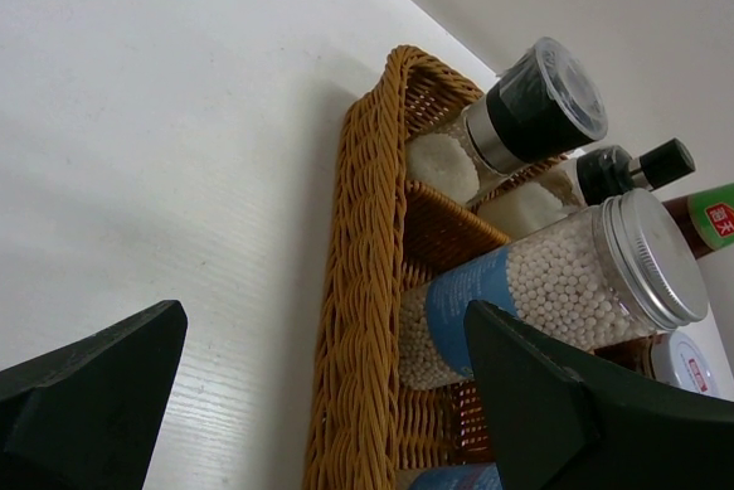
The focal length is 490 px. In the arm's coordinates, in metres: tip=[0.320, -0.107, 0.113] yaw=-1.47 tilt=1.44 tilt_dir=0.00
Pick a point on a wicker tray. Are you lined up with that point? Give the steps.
Wicker tray: pixel (399, 232)
Spot straight below the gripper: (190, 384)
Error right in the image ~ 0.072 m
Error up in the image ~ 0.076 m
Image right, in the arm's axes = (cos(yaw), sin(yaw)) = (cos(-1.47), sin(-1.47)) = (0.101, -0.995)
Image up, in the arm's axes = (-sin(yaw), cos(yaw)) = (0.995, 0.101)
Move = error right * image right + error up * image up = 0.072 * (0.101, -0.995) + 0.076 * (0.995, 0.101) = (0.083, -0.064) m
Goal = tip + move = (0.320, -0.107) + (0.083, -0.064) = (0.403, -0.171) m
Distance to move = sqrt(0.083**2 + (-0.064)**2) = 0.105 m
Lined up (within 0.02 m)? 0.105 >= 0.02, so no
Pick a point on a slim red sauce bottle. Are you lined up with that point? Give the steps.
Slim red sauce bottle: pixel (713, 218)
Spot straight below the gripper: (190, 384)
Error right in the image ~ 0.268 m
Error up in the image ~ 0.118 m
Image right, in the arm's axes = (cos(yaw), sin(yaw)) = (cos(-1.47), sin(-1.47)) = (0.101, -0.995)
Image up, in the arm's axes = (-sin(yaw), cos(yaw)) = (0.995, 0.101)
Move = error right * image right + error up * image up = 0.268 * (0.101, -0.995) + 0.118 * (0.995, 0.101) = (0.144, -0.255) m
Goal = tip + move = (0.320, -0.107) + (0.144, -0.255) = (0.464, -0.362) m
Distance to move = sqrt(0.144**2 + (-0.255)**2) = 0.293 m
Lined up (within 0.02 m)? 0.293 >= 0.02, so no
